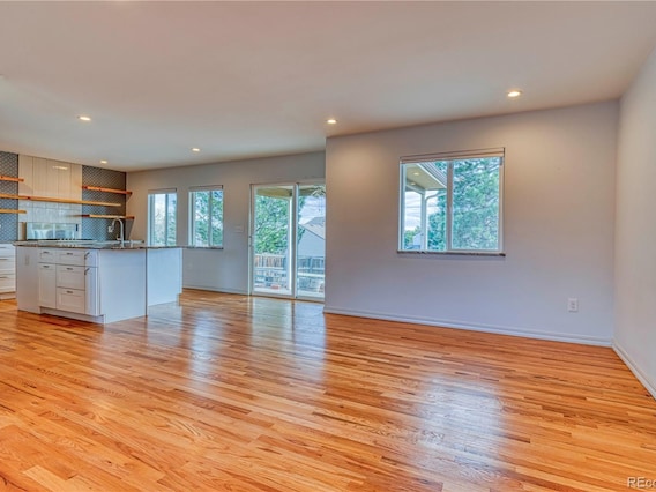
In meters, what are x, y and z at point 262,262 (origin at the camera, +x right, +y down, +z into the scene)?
(-1.17, 0.30, 6.76)

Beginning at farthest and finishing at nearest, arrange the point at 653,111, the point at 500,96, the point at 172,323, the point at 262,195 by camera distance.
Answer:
the point at 262,195 → the point at 172,323 → the point at 500,96 → the point at 653,111

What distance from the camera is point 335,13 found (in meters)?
2.27

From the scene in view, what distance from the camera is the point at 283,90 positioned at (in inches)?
139

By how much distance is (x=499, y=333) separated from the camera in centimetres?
415

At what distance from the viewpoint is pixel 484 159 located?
4.26 meters

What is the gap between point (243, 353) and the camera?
3.36 m

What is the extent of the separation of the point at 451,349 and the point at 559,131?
2.50 meters

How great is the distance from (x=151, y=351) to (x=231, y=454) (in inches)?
76.8

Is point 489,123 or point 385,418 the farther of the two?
point 489,123

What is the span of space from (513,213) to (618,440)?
2.59 meters

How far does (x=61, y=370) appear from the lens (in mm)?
2926

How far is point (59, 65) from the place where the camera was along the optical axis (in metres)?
3.05

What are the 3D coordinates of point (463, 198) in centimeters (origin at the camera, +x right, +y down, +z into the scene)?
(158, -56, 438)

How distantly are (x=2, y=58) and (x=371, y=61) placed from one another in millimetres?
2829

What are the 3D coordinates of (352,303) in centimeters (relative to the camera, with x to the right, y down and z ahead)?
(33, 76, 504)

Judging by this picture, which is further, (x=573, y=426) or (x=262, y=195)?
(x=262, y=195)

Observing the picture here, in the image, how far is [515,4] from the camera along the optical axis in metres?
2.15

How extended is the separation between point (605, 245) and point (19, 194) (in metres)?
8.76

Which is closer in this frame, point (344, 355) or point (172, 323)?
point (344, 355)

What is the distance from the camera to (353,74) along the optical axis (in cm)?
315

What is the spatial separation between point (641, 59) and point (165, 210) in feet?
25.4

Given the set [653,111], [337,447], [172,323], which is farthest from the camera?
[172,323]
